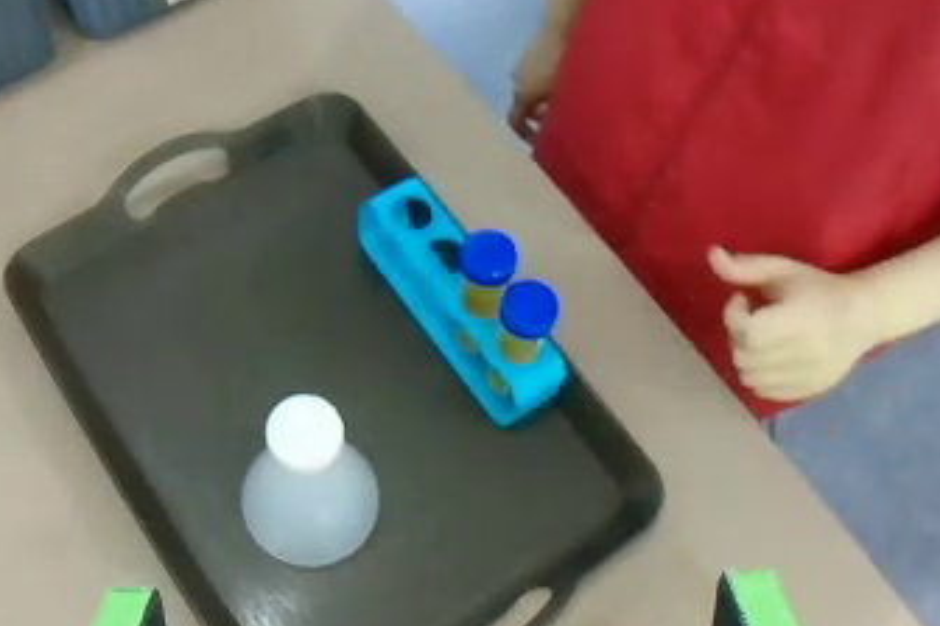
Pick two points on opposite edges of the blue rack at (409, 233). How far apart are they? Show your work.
Actual size ≈ 17.3 cm
Opposite edges: (379, 194), (541, 405)
Apparent size = √((541 - 379)² + (405 - 194)²) = 266 px
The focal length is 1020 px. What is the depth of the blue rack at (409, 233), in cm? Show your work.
Depth = focal length × actual size / apparent size = 1020 × 17.3 / 266 = 66.3 cm
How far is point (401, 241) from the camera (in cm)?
64.9
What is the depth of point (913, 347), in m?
1.768
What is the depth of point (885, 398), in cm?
171.2
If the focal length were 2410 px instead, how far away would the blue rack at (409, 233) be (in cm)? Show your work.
Depth = focal length × actual size / apparent size = 2410 × 17.3 / 266 = 156.7 cm
